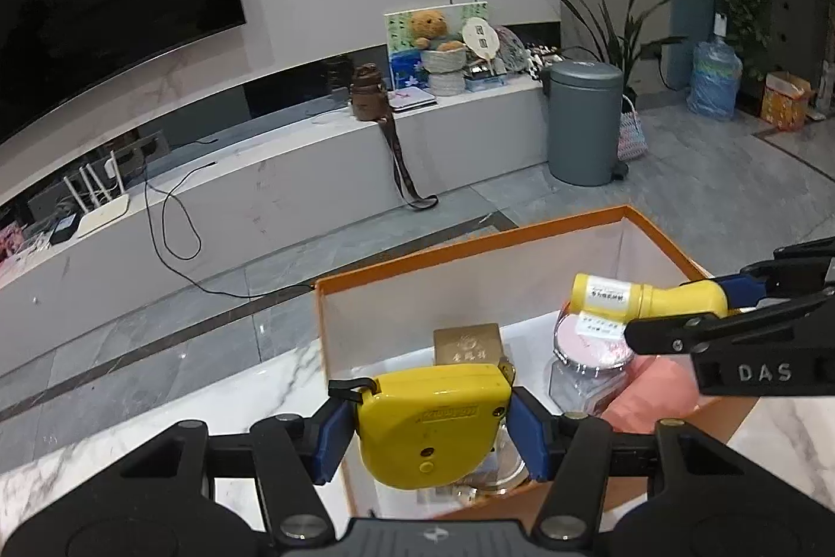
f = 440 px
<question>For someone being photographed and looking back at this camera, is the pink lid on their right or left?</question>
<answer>left</answer>
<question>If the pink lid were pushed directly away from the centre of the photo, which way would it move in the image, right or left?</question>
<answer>right</answer>
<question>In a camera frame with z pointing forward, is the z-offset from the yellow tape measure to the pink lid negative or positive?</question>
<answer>positive</answer>
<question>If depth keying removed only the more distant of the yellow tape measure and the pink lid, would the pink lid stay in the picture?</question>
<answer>no</answer>
